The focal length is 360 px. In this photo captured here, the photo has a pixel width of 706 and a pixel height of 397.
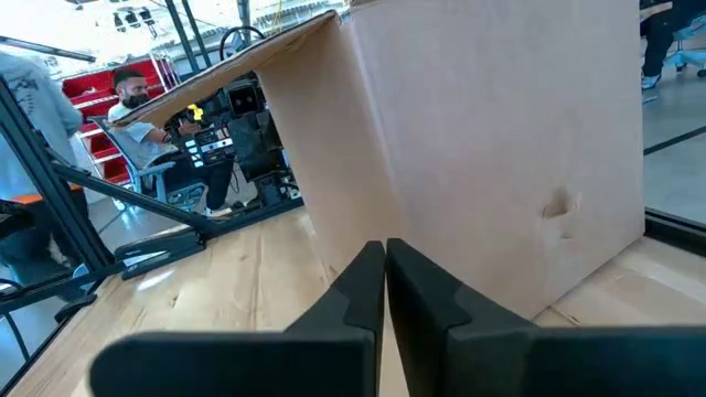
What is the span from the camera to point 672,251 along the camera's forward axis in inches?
12.86

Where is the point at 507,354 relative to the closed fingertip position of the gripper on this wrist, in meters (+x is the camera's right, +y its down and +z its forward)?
(0.007, -0.002, -0.070)

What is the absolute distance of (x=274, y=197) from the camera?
76.0cm

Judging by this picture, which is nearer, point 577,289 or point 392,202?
point 392,202

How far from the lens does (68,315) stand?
590 millimetres

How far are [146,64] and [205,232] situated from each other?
3.74 m

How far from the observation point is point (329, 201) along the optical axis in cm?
31.8

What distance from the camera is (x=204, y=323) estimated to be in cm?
45.1

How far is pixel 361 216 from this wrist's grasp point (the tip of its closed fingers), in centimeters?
16.1

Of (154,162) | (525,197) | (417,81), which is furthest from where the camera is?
(154,162)

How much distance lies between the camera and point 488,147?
0.760 feet

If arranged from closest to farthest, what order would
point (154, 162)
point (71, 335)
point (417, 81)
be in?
point (417, 81)
point (71, 335)
point (154, 162)

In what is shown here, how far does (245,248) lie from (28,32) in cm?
420.3

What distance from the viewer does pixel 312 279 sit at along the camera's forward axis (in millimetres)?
474

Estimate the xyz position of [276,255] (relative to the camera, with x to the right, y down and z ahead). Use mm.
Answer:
(-121, 89, 575)

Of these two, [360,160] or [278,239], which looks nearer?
[360,160]

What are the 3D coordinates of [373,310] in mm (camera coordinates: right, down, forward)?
(4, 20, 64)

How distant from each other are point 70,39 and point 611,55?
4543 millimetres

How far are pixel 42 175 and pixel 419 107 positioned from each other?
0.71 meters

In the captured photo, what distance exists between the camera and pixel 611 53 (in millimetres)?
246

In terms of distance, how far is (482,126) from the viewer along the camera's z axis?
226 mm

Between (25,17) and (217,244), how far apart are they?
4144 mm

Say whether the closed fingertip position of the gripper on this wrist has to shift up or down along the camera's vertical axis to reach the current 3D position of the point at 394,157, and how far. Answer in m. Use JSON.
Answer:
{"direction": "up", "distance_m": 0.044}

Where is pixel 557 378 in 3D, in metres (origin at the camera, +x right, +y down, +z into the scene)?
(0.021, 0.018, 0.036)

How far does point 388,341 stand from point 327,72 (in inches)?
9.60

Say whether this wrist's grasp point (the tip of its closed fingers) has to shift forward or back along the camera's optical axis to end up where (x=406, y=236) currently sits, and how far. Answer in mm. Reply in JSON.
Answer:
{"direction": "forward", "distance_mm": 119}

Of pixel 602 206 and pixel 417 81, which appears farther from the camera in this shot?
pixel 602 206
